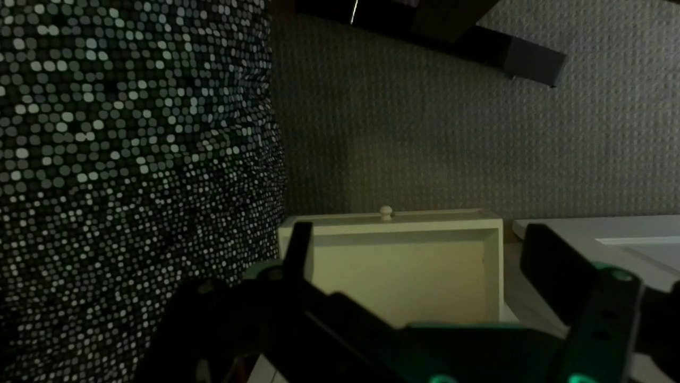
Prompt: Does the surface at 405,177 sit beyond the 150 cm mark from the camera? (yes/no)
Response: no

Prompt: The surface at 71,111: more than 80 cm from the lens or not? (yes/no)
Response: no

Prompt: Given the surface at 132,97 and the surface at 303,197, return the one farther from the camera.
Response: the surface at 303,197

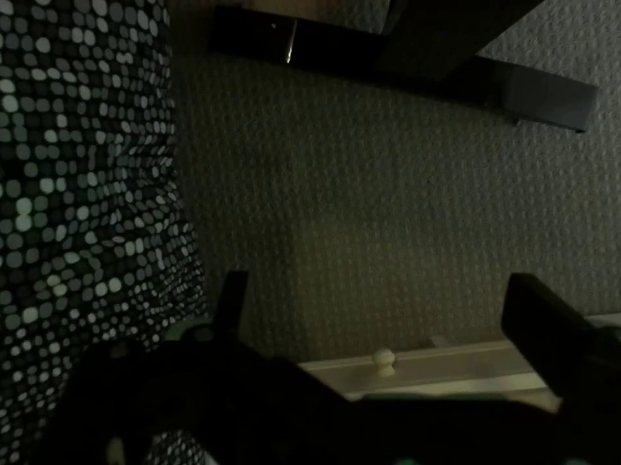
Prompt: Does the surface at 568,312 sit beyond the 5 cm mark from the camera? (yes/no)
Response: yes

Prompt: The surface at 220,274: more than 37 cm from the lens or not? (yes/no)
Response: yes

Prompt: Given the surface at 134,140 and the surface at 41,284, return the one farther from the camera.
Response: the surface at 134,140

